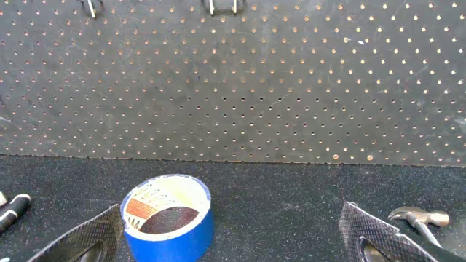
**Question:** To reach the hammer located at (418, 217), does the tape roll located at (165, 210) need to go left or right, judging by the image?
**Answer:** right

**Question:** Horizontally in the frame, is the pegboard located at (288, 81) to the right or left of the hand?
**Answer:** right

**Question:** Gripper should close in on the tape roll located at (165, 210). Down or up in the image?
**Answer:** down

